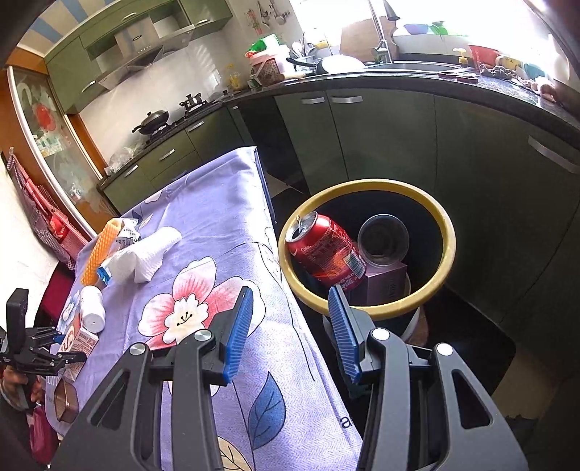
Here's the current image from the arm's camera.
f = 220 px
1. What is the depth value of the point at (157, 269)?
282 mm
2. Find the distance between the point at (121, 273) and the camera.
263 mm
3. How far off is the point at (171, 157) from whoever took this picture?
1565 mm
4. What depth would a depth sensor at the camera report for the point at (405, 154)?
537 mm
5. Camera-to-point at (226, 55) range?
1698 mm
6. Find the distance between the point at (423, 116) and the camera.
402 mm
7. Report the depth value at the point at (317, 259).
267 mm
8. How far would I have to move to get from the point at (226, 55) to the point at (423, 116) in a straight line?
2306 mm
